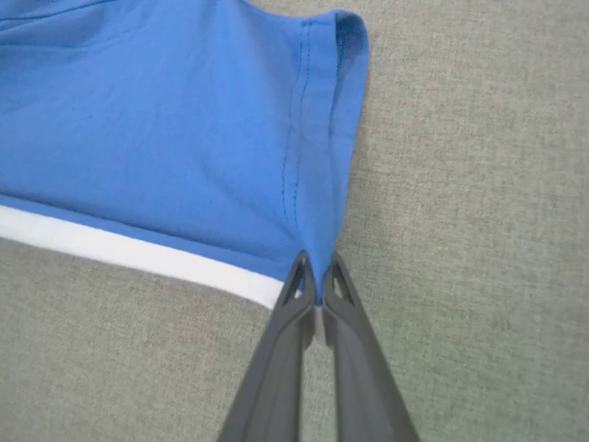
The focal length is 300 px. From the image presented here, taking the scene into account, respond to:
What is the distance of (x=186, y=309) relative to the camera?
140mm

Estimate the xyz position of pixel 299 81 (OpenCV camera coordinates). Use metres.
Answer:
(0.003, -0.073, 0.165)

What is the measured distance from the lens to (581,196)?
0.115 m

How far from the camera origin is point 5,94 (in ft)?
0.729

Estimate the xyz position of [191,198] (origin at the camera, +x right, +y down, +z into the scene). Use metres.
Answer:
(-0.052, -0.011, 0.161)

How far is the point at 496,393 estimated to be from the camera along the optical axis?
0.103 meters

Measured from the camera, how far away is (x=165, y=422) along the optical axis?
0.124 m

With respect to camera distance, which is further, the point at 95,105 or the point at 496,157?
the point at 95,105

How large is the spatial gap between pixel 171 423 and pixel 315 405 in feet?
0.201

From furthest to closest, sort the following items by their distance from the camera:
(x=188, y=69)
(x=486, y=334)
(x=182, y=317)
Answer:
(x=188, y=69) → (x=182, y=317) → (x=486, y=334)

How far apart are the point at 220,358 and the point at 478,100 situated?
0.171m

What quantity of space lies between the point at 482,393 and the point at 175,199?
16.5 cm

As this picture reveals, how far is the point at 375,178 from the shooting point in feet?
0.466

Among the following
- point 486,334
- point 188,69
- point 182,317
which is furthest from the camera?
point 188,69

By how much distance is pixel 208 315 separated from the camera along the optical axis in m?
0.136

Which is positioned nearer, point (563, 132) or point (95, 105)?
point (563, 132)

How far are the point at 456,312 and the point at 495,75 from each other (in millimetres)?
120

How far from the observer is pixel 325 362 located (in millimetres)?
120

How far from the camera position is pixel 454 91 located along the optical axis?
149 millimetres

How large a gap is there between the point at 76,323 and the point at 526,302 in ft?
0.670

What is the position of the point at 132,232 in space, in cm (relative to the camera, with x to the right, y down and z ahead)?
(-8.2, 0.6, 16.2)

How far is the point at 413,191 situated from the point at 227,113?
0.342 feet

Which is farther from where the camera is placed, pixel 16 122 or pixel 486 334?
pixel 16 122
